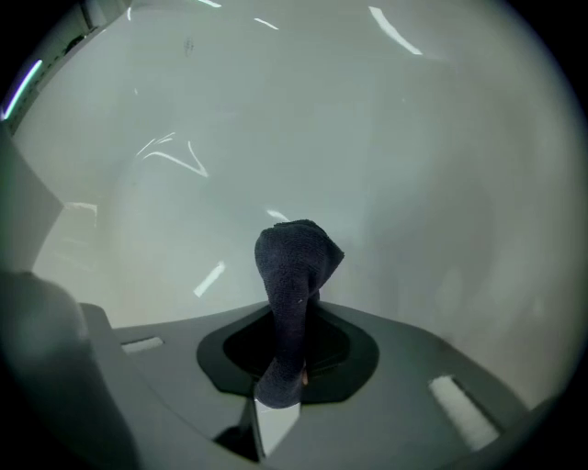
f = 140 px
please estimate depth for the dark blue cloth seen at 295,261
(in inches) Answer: 3 in
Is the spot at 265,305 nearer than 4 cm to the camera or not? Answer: no
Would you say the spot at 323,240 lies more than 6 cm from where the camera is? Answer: yes
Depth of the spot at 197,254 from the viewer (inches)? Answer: 8 in
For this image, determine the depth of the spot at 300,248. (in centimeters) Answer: 9 cm
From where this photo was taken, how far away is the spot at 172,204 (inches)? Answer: 9 in
